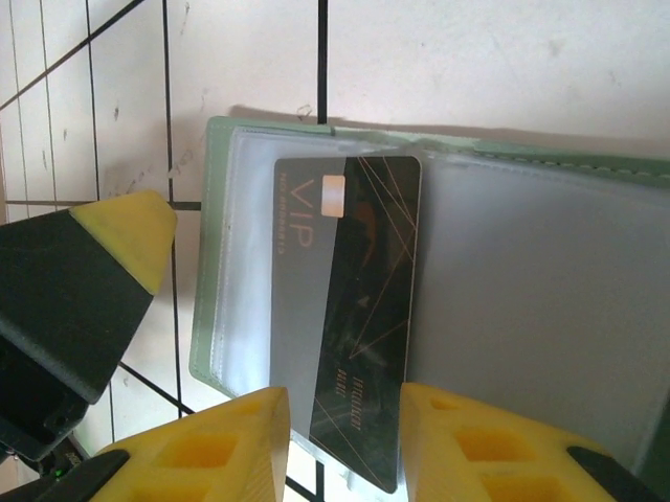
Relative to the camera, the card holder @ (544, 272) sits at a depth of 8 cm.
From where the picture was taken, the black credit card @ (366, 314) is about 11 cm away.
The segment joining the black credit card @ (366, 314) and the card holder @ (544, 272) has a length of 5 cm.
